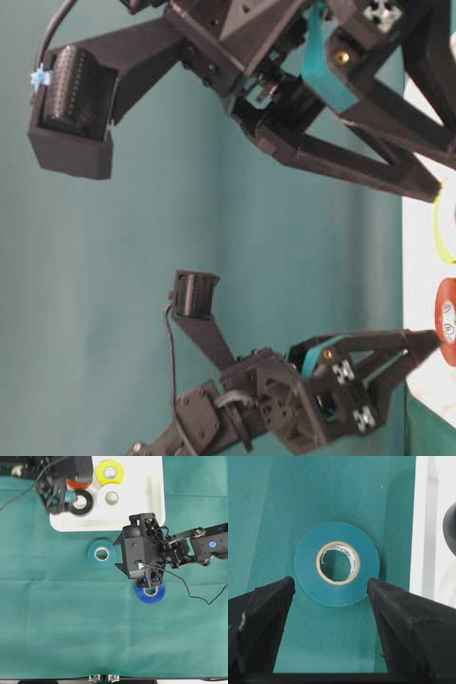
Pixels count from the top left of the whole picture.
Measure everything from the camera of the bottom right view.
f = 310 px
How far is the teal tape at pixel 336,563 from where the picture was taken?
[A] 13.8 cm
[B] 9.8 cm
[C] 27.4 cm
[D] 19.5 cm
[C] 27.4 cm

